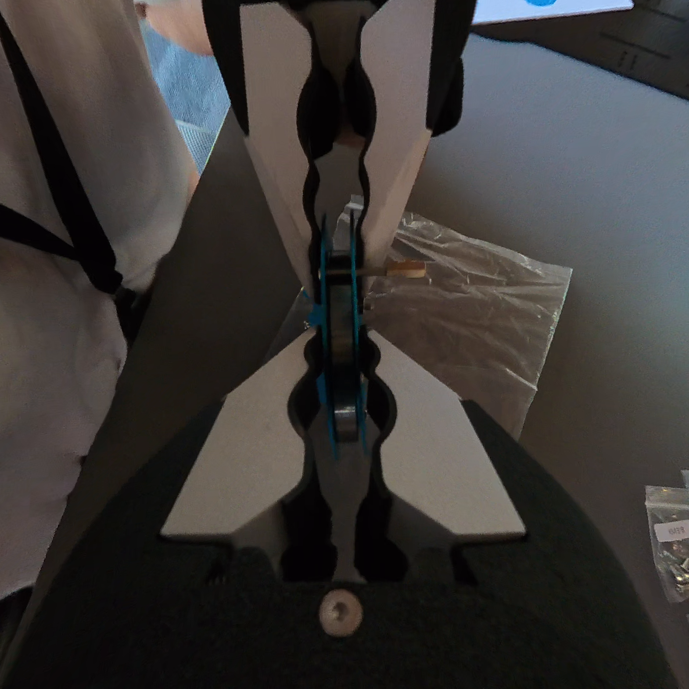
Q1. Quick one: depth of the spot at x=239, y=278 in millimeters? Just the number.
A1. 264

Q2. Quick one: depth of the spot at x=215, y=547 in millimeters? Just the number.
A2. 60

Q3. Quick one: depth of the spot at x=434, y=349 in millimeters? Just the number.
A3. 246

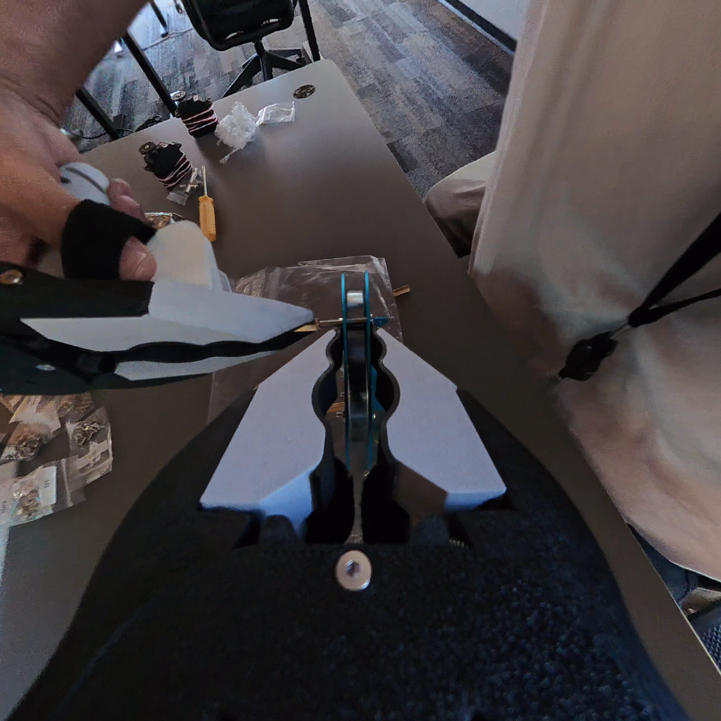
Q4. Quick one: depth of the spot at x=359, y=360 in millimeters? Just the number.
A4. 134

Q5. Quick one: depth of the spot at x=131, y=327 in millimeters? Just the number.
A5. 116

Q6. Quick one: depth of the spot at x=143, y=180 in millimeters? Just the number.
A6. 432

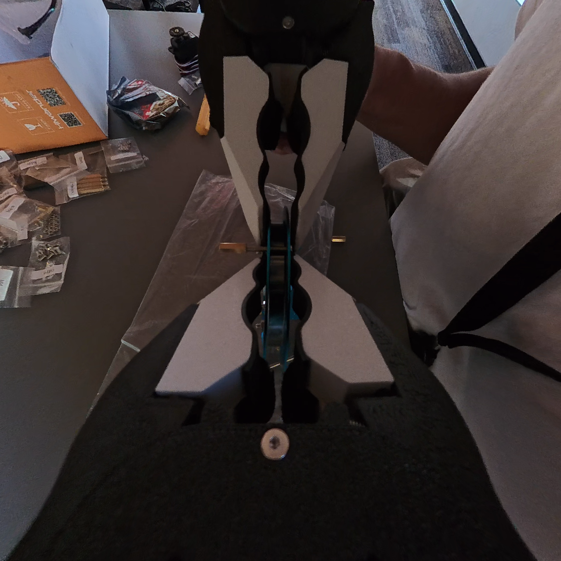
Q7. Quick one: depth of the spot at x=446, y=350 in millimeters? Just the number.
A7. 191

Q8. Quick one: depth of the spot at x=402, y=310 in millimeters? Just the number.
A8. 240

Q9. Quick one: depth of the spot at x=389, y=146 in millimeters? Just the number.
A9. 1372

